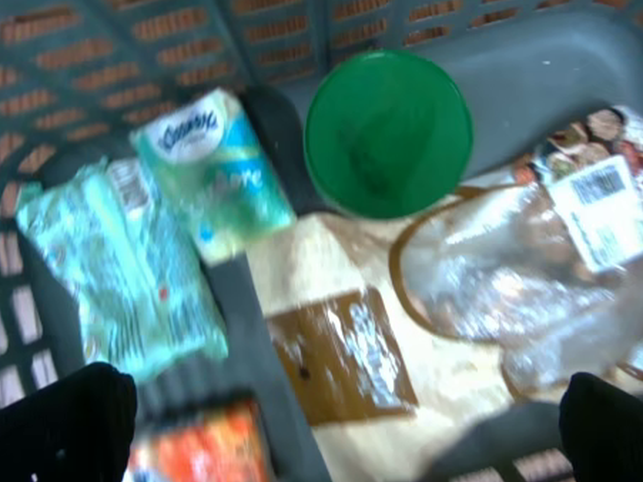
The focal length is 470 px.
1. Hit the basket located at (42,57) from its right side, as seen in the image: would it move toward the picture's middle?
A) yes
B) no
B) no
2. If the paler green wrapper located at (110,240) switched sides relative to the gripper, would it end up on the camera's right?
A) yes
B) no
A) yes
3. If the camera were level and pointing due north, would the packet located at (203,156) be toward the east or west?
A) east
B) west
B) west
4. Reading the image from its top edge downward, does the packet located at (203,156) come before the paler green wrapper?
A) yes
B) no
A) yes
